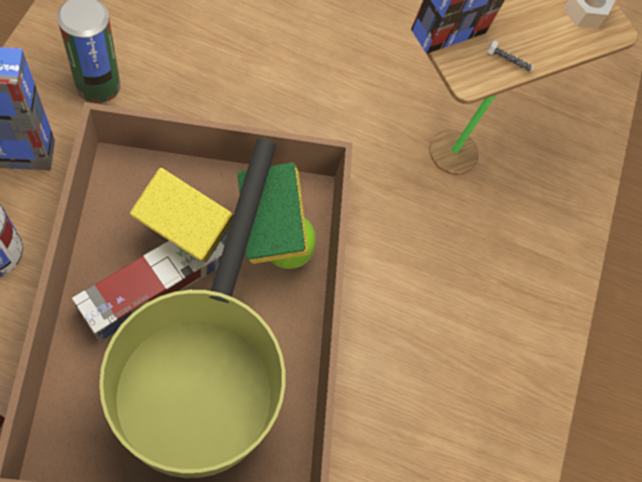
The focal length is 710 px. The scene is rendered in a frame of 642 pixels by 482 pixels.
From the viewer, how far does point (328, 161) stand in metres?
0.837

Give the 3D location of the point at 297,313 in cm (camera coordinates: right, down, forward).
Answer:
(-2.6, 8.1, 79.7)

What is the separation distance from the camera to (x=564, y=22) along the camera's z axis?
71.0cm

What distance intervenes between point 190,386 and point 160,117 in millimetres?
295

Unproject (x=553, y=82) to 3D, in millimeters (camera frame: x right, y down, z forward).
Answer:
(321, -218, 985)

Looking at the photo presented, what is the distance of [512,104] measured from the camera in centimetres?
95.9

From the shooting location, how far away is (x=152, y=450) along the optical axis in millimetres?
713

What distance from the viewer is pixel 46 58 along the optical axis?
87.3 cm

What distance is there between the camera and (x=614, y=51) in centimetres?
70.9

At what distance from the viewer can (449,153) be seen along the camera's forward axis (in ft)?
2.966

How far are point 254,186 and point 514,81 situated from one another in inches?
10.67

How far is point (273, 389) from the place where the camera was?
0.728m

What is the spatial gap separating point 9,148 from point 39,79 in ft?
0.436

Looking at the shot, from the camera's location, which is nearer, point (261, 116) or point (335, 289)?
point (335, 289)

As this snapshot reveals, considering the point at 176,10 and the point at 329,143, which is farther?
the point at 176,10

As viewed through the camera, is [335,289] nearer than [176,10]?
Yes

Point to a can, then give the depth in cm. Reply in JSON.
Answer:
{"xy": [90, 49], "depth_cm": 76.2}

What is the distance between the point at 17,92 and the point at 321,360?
40.7cm

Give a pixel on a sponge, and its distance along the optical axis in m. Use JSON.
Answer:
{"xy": [278, 217], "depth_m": 0.743}

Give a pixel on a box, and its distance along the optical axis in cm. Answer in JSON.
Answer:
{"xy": [141, 285], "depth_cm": 74.1}
